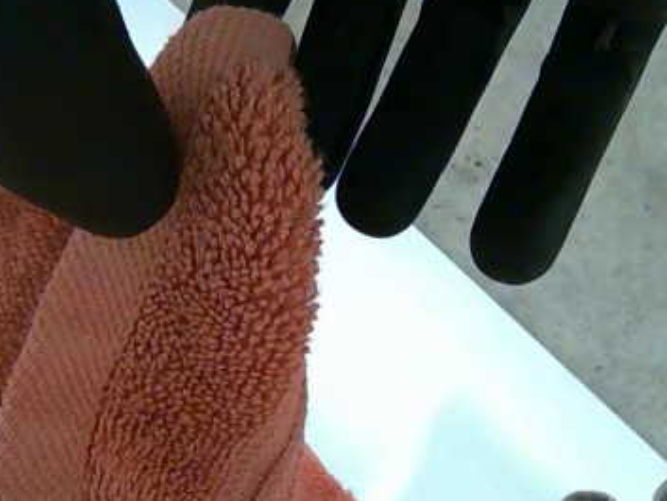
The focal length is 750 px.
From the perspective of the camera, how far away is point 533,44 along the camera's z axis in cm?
60.1

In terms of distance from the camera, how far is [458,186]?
64.7 cm

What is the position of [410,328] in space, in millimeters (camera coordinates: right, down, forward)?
(51, 51, 499)

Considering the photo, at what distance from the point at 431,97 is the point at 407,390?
1.066 feet

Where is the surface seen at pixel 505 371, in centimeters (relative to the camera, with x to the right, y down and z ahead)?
(12.2, 8.6, 53.9)

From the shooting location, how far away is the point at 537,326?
64.0 cm

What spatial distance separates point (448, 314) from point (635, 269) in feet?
0.533

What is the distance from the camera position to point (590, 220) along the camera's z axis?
608 mm

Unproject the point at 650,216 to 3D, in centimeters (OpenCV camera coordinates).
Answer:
(24.3, -2.6, 58.9)

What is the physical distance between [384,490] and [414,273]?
240 millimetres

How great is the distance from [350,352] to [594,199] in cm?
28.0

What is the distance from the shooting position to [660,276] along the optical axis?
1.951ft

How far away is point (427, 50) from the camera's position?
13.1 centimetres

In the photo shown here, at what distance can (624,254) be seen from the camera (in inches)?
23.71

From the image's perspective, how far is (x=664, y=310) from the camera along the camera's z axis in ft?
1.961

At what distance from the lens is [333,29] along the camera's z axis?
131 millimetres
